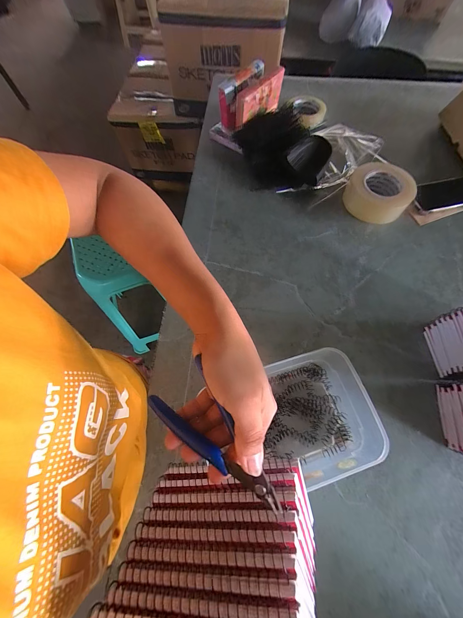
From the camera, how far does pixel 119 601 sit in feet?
0.551

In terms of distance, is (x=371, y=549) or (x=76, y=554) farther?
(x=371, y=549)

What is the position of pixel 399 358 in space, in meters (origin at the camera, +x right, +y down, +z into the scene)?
(0.300, 0.089, 0.445)

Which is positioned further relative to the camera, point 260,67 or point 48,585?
point 260,67

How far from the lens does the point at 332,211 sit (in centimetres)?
59.4

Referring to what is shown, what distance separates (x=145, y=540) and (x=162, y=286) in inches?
8.24

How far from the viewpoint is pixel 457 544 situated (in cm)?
34.0

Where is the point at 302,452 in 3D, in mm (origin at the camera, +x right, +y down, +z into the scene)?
(106, 215, 375)

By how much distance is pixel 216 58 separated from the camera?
1328 millimetres

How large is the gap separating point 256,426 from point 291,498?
82mm

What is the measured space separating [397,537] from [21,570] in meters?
0.433

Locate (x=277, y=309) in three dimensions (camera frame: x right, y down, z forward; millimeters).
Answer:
(87, 2, 471)

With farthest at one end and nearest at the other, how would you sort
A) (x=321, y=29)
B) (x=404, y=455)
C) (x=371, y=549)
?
(x=321, y=29), (x=404, y=455), (x=371, y=549)

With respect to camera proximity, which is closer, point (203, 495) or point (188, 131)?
point (203, 495)

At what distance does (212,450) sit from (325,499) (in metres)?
0.270

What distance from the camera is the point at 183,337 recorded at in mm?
453

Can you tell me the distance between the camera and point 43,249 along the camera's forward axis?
0.699 feet

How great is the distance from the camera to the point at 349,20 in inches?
47.41

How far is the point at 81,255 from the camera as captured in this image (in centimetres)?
87.8

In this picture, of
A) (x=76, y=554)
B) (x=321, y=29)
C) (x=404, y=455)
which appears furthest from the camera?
(x=321, y=29)

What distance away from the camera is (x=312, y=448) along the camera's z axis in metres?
0.378

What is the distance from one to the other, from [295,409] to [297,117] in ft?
2.369

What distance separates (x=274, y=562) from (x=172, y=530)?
3.30 inches
